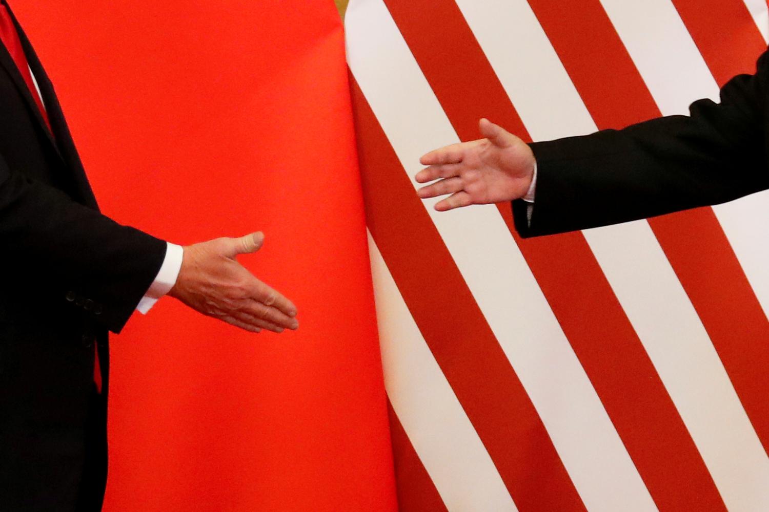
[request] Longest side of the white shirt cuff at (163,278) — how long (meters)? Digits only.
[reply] 0.10
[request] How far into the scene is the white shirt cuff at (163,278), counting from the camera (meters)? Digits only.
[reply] 1.44
